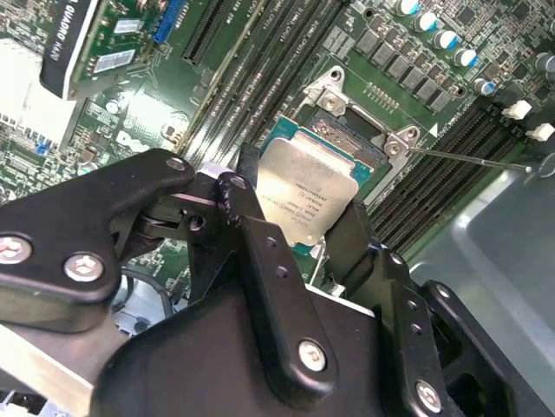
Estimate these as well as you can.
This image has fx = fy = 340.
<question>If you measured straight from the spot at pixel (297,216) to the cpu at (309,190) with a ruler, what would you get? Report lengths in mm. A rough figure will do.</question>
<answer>13</answer>
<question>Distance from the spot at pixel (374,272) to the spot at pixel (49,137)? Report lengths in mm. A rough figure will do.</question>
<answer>194</answer>
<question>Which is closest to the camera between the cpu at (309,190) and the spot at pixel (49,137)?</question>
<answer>cpu at (309,190)</answer>
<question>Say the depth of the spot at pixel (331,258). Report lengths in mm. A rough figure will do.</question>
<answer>143</answer>
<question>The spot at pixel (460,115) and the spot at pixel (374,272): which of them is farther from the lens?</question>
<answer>spot at pixel (460,115)</answer>
